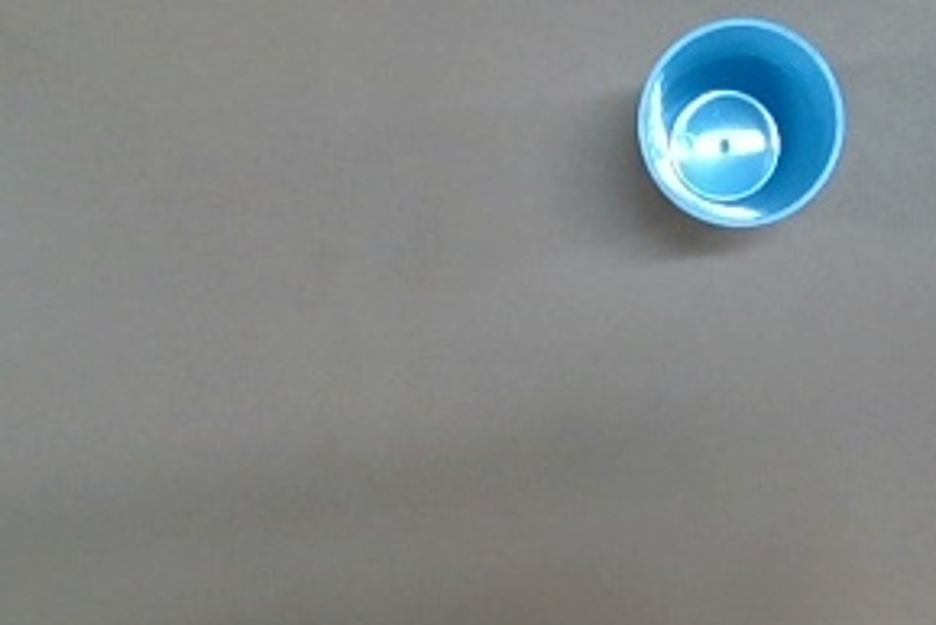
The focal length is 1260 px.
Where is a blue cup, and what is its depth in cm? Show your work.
Position in the image: (736, 105)
Edge pixels: (639, 123), (843, 123)
Apparent size = 843 − 639 = 204 px
Real size ≈ 8.6 cm
Depth = focal length × real size / apparent size = 1260 × 8.6 / 204 = 53.1 cm
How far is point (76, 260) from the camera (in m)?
0.62
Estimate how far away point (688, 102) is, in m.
0.56
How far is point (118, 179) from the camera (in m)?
0.61
